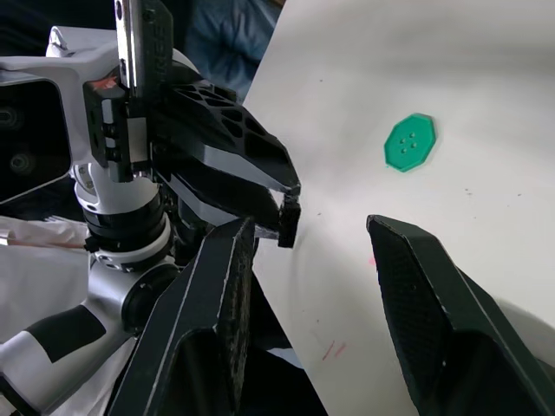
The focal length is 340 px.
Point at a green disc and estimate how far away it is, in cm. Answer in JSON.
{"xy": [410, 140], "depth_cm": 25.7}
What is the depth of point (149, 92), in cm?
13.2
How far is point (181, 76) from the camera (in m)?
0.14
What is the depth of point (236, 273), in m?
0.07
